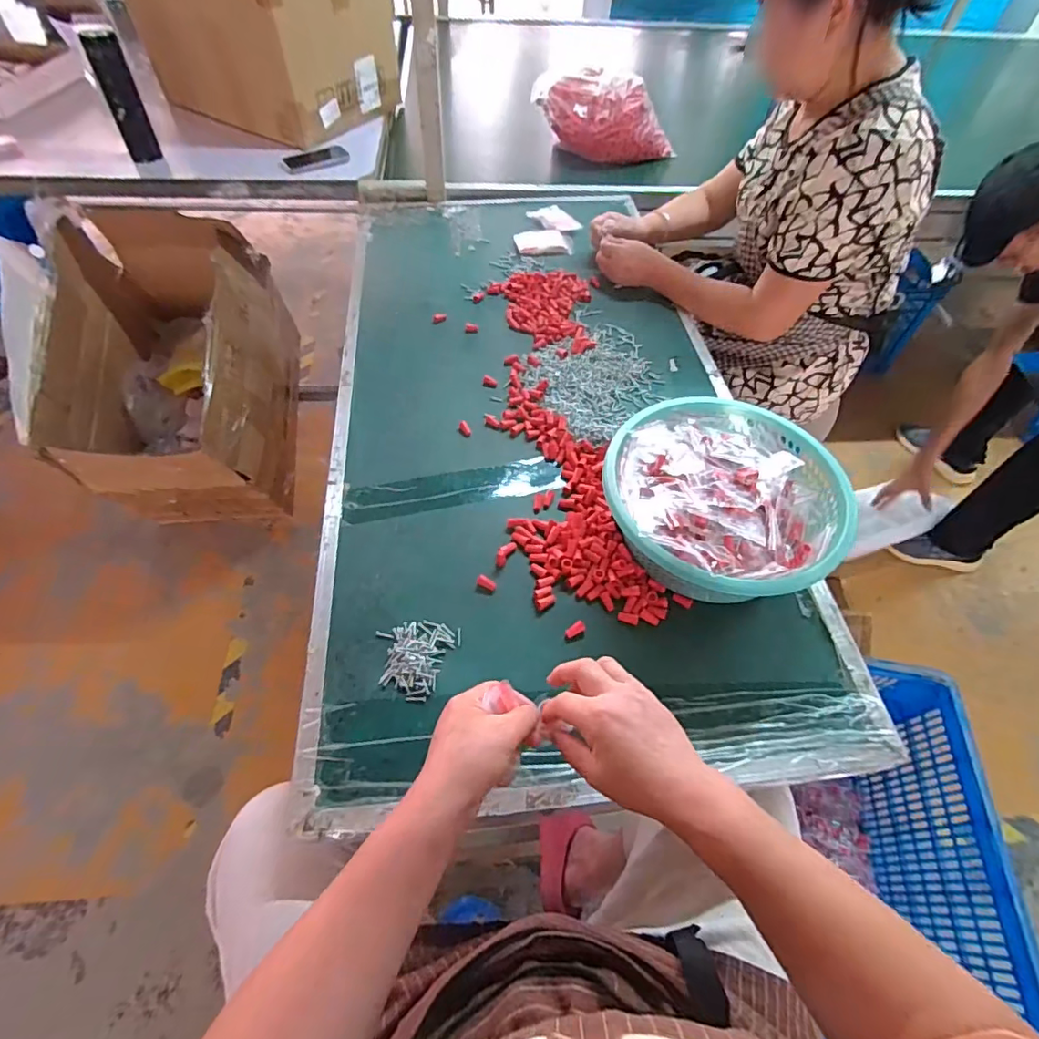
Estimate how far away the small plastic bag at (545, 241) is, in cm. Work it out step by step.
Edges: (514, 244), (569, 240)
Actual size ≈ 11.1 cm
Size in the image = √((569 − 514)² + (244 − 240)²) = 55 px
Focal length ≈ 540 px
Depth = focal length × actual size / size in the image = 540 × 11.1 / 55 = 109.0 cm
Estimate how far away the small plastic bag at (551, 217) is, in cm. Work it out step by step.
Edges: (527, 213), (581, 228)
Actual size ≈ 11.8 cm
Size in the image = √((581 − 527)² + (228 − 213)²) = 56 px
Depth = focal length × actual size / size in the image = 540 × 11.8 / 56 = 113.8 cm
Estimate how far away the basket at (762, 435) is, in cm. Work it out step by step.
Edges: (606, 500), (856, 500)
Actual size ≈ 29.9 cm
Size in the image = 856 − 606 = 250 px
Depth = focal length × actual size / size in the image = 540 × 29.9 / 250 = 64.6 cm
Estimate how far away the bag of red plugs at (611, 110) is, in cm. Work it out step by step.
Edges: (534, 83), (672, 156)
Actual size ≈ 37.0 cm
Size in the image = √((672 − 534)² + (156 − 83)²) = 156 px
Depth = focal length × actual size / size in the image = 540 × 37.0 / 156 = 128.1 cm
